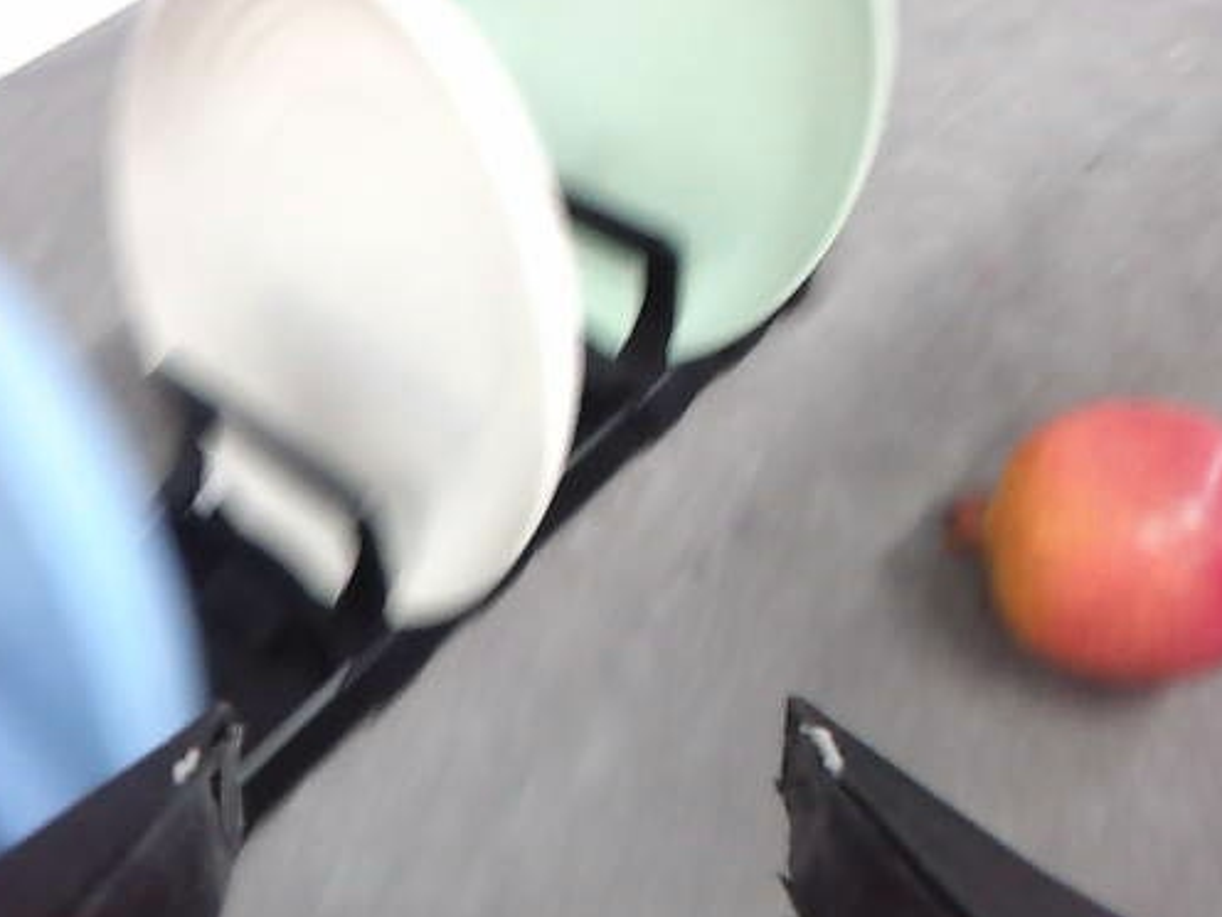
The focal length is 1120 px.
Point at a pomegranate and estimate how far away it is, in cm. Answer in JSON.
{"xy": [1117, 531], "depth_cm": 30.6}
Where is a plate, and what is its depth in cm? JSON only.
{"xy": [346, 247], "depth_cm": 36.4}
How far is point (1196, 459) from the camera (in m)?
0.309
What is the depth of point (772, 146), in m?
0.403
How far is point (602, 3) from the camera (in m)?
0.439
